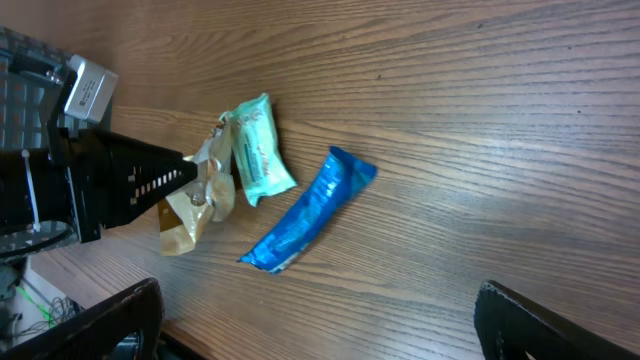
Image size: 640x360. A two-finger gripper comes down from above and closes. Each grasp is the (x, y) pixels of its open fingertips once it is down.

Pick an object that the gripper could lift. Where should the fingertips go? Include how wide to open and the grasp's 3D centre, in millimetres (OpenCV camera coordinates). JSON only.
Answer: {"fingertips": [[283, 200], [337, 243]], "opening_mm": 89, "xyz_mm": [-9, 51, 388]}

